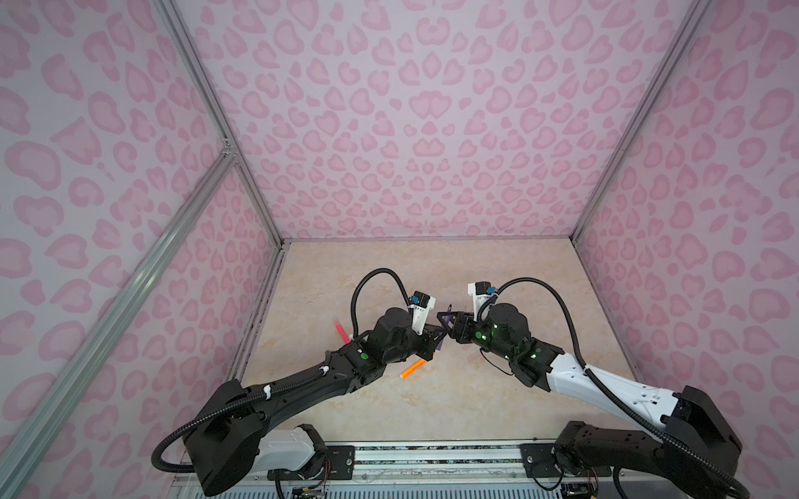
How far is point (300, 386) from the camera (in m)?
0.492
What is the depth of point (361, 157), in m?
1.005
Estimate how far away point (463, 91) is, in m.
0.865
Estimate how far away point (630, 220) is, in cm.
98.4
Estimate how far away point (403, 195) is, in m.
1.117
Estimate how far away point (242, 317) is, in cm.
103.7
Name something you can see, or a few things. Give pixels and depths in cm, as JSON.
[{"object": "aluminium base rail", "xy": [374, 462], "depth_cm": 76.2}]
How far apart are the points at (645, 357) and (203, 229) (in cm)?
131.4
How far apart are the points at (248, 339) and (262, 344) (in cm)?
8.0
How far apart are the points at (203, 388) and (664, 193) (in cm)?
135.3
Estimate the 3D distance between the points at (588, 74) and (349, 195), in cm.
78.9
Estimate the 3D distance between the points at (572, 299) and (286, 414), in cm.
94.3
